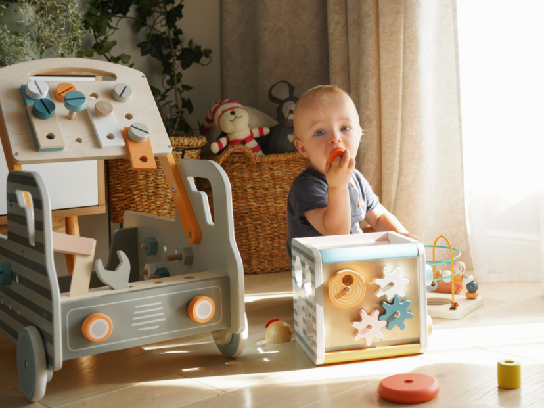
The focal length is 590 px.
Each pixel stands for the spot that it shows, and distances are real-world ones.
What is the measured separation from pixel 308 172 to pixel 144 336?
0.56 meters

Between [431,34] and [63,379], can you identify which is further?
[431,34]

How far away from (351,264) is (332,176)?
24 cm

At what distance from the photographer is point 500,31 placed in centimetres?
150

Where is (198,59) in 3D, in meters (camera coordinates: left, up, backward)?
(0.26, 0.52, -2.11)

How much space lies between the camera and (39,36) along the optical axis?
1.54m

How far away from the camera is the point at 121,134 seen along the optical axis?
115 cm

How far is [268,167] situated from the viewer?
1783 mm

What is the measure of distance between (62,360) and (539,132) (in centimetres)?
120

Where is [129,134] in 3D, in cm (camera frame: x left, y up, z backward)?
(27, 13, -113)

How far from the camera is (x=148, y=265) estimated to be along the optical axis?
129 centimetres

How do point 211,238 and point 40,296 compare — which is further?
point 211,238

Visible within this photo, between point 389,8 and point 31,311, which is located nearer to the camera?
point 31,311

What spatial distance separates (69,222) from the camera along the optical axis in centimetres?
159

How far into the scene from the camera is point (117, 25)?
2.05 m

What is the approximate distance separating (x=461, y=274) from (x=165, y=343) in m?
0.71

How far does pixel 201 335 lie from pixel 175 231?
0.75 ft

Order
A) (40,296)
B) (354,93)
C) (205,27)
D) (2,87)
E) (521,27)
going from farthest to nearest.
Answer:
1. (205,27)
2. (354,93)
3. (521,27)
4. (2,87)
5. (40,296)

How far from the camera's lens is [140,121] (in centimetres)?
119

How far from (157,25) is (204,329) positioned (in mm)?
1444

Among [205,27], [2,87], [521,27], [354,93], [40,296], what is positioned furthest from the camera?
[205,27]

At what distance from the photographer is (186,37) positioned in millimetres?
2194

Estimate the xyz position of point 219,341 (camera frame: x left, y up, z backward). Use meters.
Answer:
(0.10, -0.26, -1.10)
